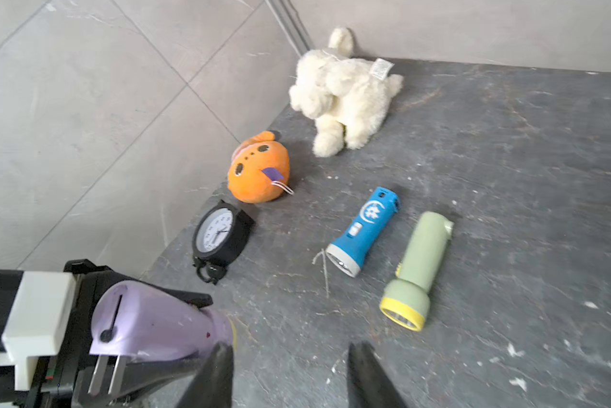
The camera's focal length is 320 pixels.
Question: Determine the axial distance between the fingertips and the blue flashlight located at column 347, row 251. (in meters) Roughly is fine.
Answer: approximately 0.25 meters

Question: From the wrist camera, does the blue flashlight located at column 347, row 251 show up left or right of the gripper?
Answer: right

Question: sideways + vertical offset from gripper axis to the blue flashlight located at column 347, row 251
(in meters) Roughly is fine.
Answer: right: 0.06 meters and down: 0.17 meters

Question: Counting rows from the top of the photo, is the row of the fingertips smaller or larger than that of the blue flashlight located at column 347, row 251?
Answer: larger

